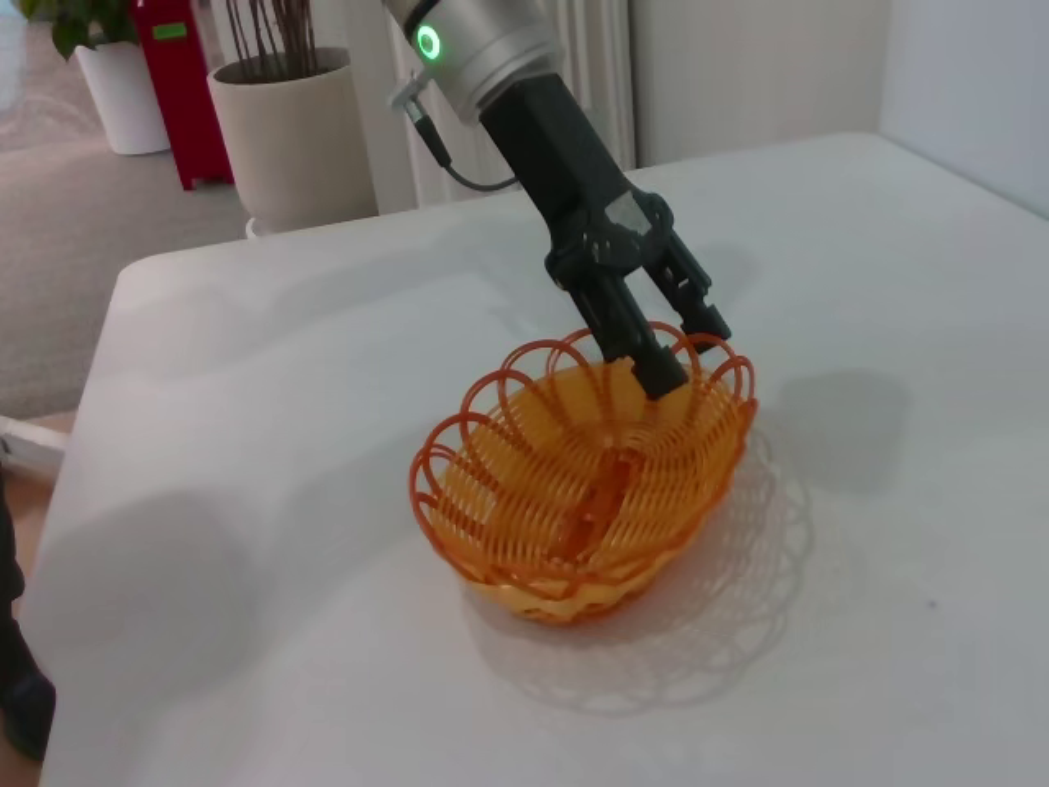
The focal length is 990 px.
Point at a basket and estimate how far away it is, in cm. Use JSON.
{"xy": [559, 495], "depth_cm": 39.9}
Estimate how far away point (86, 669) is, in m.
0.370
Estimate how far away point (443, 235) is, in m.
0.709
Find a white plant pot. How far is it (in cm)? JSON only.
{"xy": [115, 69], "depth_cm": 277.6}
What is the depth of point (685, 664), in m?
0.339
